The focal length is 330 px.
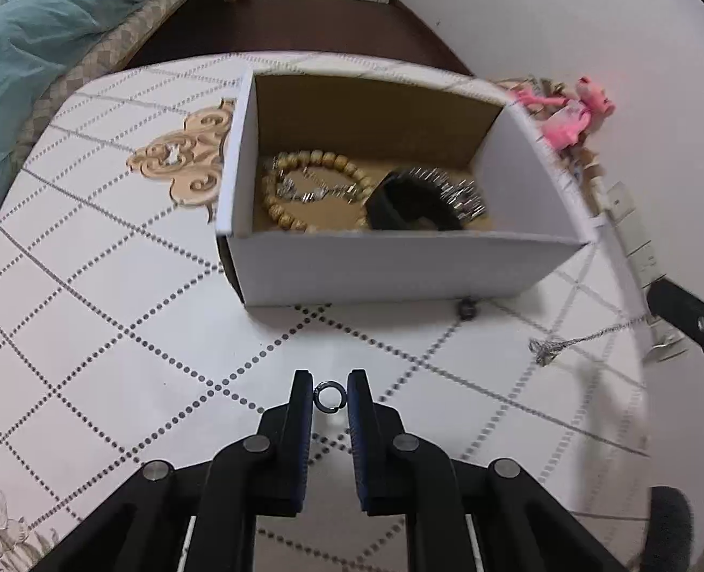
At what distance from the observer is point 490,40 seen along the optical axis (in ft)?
3.12

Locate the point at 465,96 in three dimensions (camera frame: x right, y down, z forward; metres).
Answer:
(0.078, -0.127, 0.186)

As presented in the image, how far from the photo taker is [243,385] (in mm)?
152

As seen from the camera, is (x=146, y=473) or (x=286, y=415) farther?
(x=286, y=415)

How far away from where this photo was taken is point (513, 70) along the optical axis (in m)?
0.89

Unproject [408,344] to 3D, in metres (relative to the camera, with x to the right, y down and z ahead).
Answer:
(0.031, 0.032, 0.177)

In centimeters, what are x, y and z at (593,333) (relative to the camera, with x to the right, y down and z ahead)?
(19.2, 3.5, 20.8)

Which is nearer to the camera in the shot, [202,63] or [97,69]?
[202,63]

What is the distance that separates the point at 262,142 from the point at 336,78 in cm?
6.8

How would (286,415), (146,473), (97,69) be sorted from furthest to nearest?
(97,69) → (286,415) → (146,473)

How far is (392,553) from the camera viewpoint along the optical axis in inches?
4.98

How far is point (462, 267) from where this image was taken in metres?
0.15

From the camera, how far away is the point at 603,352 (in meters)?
0.20

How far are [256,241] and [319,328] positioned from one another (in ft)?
0.24

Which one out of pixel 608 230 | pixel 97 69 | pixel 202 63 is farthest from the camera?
pixel 608 230

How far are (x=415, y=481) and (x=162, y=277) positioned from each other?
16.7 cm

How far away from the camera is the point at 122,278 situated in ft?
0.53

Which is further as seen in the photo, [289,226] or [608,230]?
[608,230]

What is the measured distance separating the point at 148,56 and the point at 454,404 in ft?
5.44

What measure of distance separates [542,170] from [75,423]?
0.31m

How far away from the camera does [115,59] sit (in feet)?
1.09

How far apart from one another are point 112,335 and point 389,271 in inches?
6.01

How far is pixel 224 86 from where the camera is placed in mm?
253
